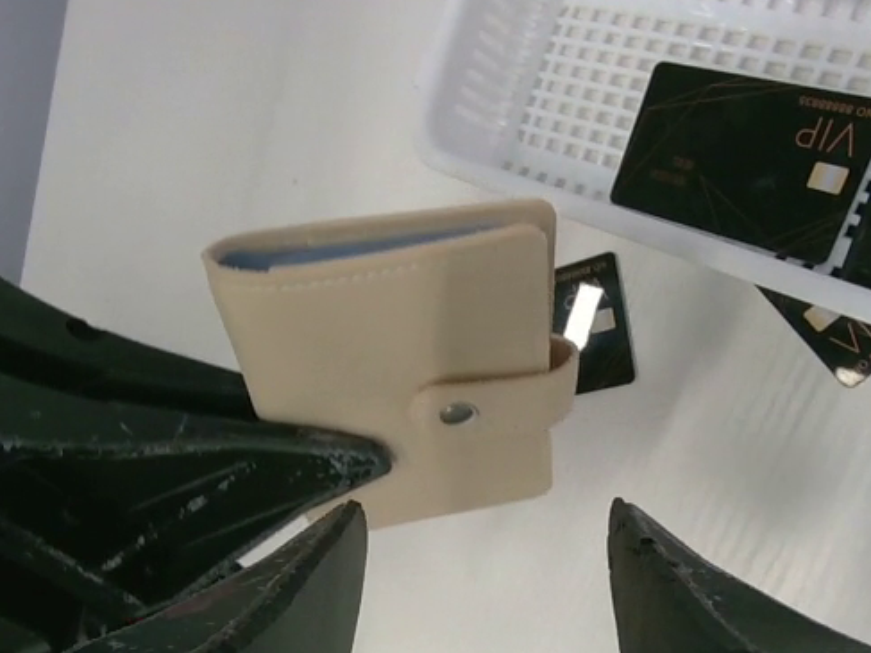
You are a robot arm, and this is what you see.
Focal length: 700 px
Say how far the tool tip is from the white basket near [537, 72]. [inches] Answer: 8.8
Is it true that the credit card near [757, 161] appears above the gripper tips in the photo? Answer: yes
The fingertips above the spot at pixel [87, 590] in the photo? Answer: yes
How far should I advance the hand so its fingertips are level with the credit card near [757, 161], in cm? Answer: 14.5
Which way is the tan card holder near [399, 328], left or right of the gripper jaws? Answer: left
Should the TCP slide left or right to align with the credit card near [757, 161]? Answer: right
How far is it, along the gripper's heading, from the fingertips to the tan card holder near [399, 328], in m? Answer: 0.043
